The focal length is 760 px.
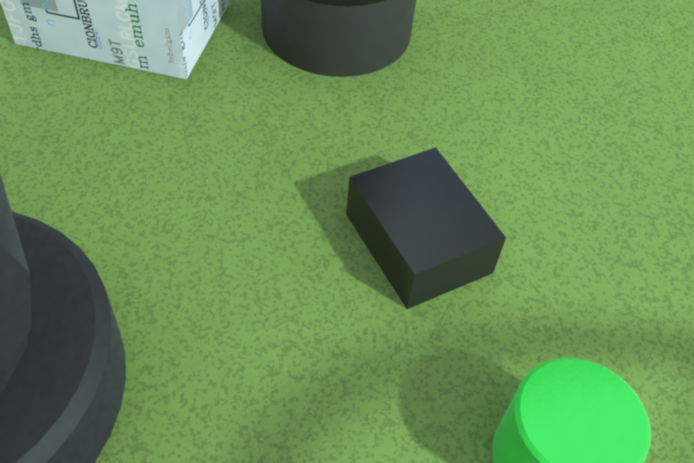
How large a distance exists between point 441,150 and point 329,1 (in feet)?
0.267

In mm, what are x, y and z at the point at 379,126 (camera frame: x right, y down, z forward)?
(15, -48, 345)

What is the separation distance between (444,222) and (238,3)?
185 millimetres

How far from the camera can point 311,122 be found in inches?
13.53

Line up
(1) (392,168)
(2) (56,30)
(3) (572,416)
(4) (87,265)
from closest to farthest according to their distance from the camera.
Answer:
(3) (572,416), (4) (87,265), (1) (392,168), (2) (56,30)

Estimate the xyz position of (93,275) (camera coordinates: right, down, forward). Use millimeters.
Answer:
(-83, 14, 248)

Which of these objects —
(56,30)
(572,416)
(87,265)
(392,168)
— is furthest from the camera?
(56,30)

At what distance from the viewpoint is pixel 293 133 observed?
0.339 meters

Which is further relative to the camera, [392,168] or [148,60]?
[148,60]

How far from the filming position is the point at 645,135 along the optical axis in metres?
0.351

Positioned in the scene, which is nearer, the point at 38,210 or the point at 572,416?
the point at 572,416

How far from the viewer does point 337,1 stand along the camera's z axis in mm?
330

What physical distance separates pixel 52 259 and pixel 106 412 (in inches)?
2.09

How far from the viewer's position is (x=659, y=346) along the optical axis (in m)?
0.282

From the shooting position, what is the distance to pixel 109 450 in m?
0.246

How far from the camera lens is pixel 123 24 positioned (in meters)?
0.338

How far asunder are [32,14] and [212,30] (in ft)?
0.269

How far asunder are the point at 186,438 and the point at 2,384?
61mm

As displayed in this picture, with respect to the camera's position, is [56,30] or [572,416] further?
[56,30]

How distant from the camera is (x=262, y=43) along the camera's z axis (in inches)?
14.79

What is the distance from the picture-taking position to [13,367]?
0.223 meters

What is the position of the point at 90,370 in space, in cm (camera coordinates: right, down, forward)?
(-7.6, 4.1, 22.6)

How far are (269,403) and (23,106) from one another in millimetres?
183
